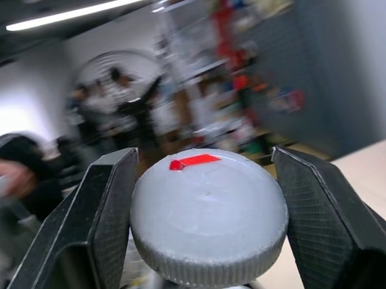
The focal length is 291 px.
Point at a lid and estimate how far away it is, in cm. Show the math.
Pixel: (209, 216)
Edges: (130, 219), (288, 219)
Size in pixels = 288 - 130 = 158 px
Physical size ~ 4.4 cm
Depth = focal length * physical size / size in pixels = 291 * 4.4 / 158 = 8.1 cm
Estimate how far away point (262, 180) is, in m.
0.092
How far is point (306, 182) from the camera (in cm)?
7.5
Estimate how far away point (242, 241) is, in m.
0.073
